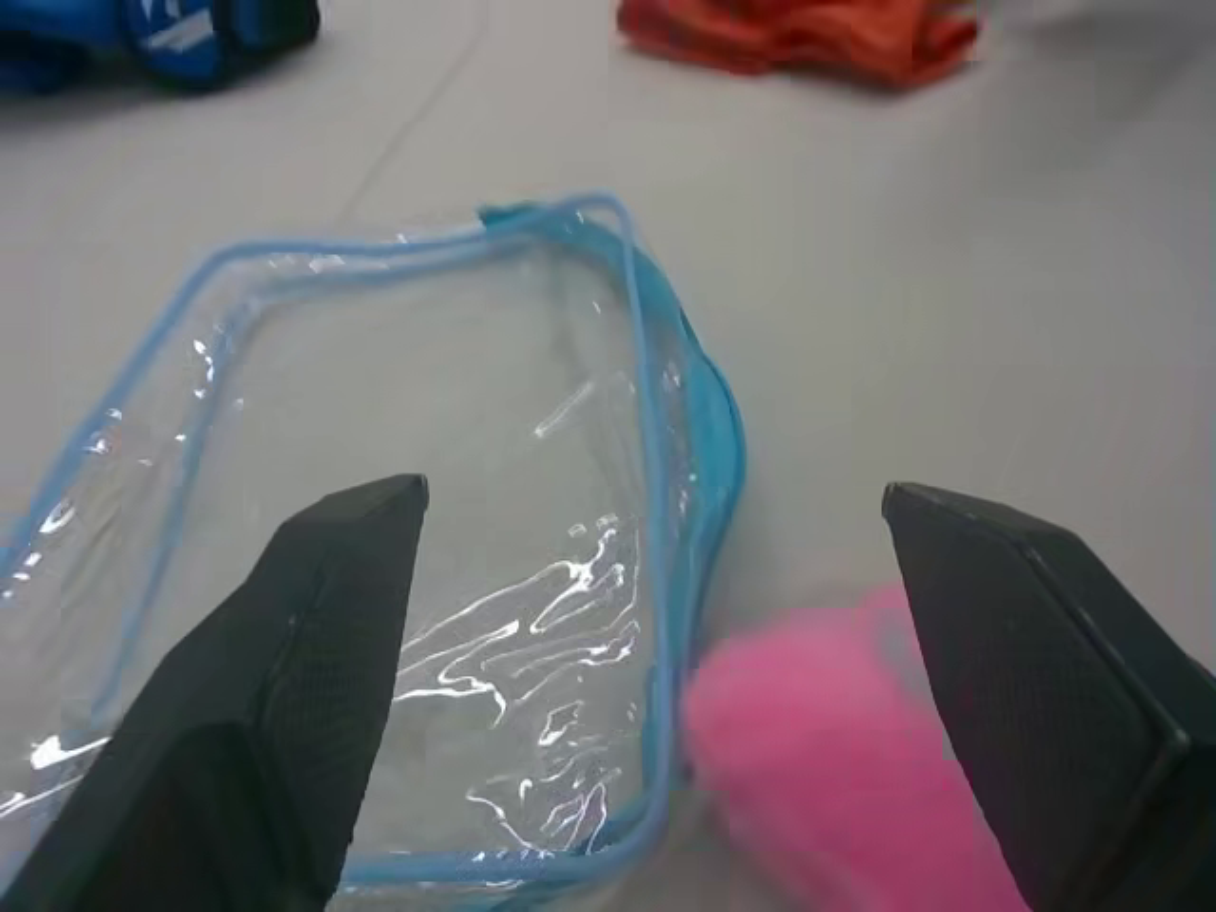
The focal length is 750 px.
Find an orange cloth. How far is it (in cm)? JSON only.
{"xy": [893, 42], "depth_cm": 35.9}
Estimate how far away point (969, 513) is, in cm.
8.2
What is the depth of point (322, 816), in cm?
6.6
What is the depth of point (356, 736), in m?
0.07
